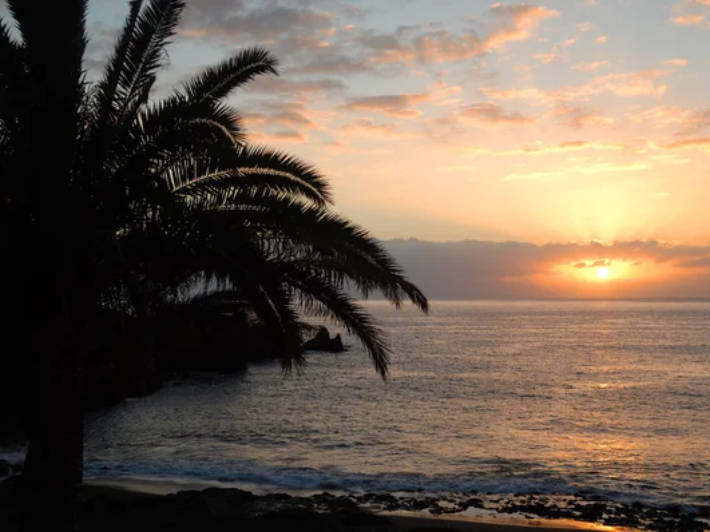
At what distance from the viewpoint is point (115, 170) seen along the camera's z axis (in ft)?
28.6

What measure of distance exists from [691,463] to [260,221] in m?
18.1

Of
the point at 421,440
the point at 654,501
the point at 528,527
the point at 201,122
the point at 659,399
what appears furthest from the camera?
the point at 659,399

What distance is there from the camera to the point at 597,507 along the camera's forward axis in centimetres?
1622

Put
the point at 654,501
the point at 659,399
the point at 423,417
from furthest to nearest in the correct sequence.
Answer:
the point at 659,399
the point at 423,417
the point at 654,501

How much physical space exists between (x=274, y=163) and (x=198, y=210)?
1.74 metres

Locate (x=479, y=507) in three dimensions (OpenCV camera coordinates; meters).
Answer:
(2.86, 5.55, 16.09)

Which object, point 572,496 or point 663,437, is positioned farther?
point 663,437

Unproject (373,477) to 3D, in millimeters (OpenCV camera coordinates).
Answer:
(512, 5824, 19197)

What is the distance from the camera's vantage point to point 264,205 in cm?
952

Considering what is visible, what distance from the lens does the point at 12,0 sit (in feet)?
26.2

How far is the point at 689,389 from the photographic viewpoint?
41.2m

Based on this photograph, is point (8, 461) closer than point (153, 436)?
Yes

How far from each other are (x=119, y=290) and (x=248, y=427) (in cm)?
1991

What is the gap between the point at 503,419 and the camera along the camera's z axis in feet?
99.6

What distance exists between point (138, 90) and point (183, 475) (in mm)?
13415

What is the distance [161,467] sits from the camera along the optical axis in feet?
67.1

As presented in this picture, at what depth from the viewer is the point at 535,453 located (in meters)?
23.3

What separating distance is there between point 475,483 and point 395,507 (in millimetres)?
3995

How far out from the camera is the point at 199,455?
2251 centimetres

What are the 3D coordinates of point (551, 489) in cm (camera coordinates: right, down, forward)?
(513, 584, 1830)

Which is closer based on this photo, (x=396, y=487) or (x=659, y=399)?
(x=396, y=487)

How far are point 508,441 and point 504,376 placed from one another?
79.1 feet
